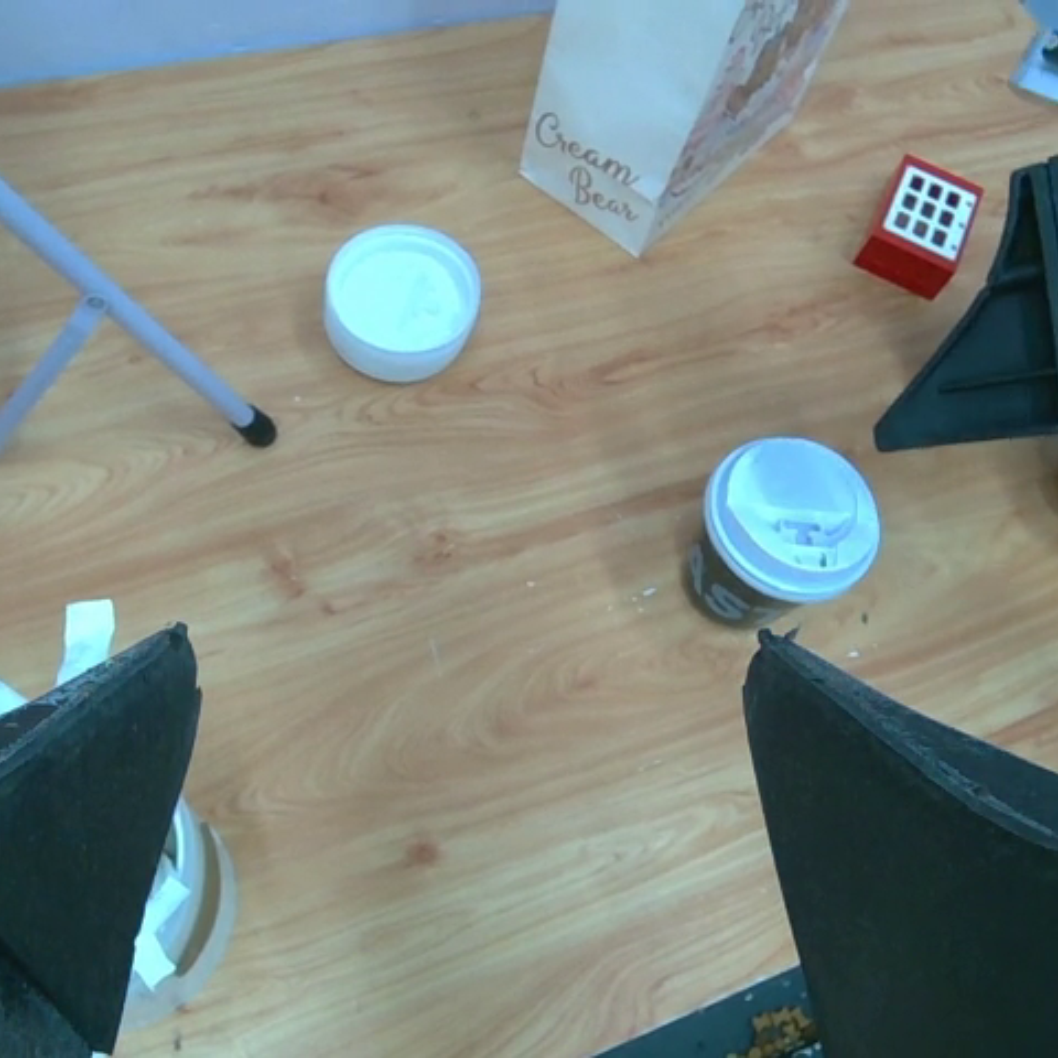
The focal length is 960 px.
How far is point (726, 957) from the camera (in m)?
0.48
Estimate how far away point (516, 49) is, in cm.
75.0
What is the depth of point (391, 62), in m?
0.73
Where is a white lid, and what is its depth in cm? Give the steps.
Location: (402, 274)
Edges: (402, 225), (402, 382)
Size in the image = 382 - 225 = 157 px
Physical size ~ 9.7 cm
Depth = focal length * physical size / size in the image = 960 * 9.7 / 157 = 59.3 cm
